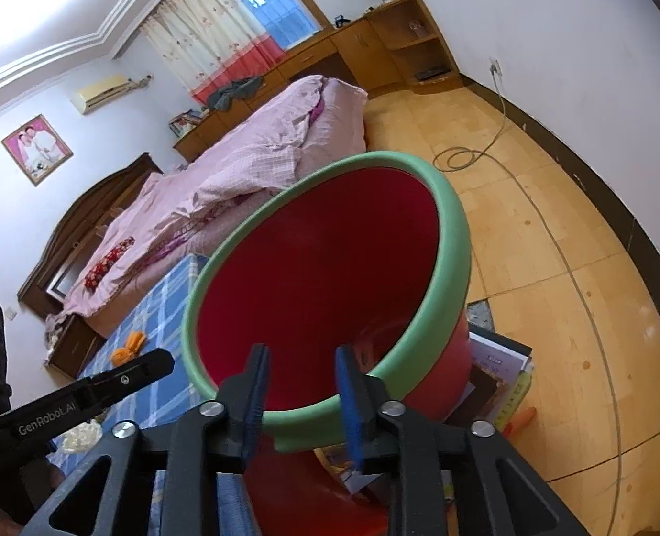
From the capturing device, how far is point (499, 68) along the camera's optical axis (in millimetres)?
999

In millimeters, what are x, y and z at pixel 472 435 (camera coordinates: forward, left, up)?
(63, -39, -44)

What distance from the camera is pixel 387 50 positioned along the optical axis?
1.961m

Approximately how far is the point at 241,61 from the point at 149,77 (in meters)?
1.373

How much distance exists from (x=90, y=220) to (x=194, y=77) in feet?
6.947

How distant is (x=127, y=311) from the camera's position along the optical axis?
1.285 m

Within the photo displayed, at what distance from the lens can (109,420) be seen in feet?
0.857

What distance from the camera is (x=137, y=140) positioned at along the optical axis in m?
2.651

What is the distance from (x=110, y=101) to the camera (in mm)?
2324

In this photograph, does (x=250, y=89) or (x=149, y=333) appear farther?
(x=250, y=89)

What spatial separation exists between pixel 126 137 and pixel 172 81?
1.019 metres

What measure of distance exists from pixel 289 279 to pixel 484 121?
1.577 metres

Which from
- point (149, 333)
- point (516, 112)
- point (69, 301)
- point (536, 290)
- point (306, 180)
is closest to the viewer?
point (306, 180)

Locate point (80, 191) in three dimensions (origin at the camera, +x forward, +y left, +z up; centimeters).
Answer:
(192.5, 226.6, 72.9)

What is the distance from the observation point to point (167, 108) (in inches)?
121.62

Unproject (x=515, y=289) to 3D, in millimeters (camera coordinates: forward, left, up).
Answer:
(697, -512, -55)

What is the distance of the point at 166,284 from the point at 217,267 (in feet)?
0.721

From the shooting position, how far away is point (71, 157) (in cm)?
185.4

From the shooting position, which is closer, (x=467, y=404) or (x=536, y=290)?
(x=467, y=404)

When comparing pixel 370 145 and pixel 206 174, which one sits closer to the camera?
pixel 206 174

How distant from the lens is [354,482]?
30.9 cm

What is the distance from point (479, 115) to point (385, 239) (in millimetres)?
1600

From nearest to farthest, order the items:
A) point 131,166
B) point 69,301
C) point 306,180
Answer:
point 306,180 < point 69,301 < point 131,166
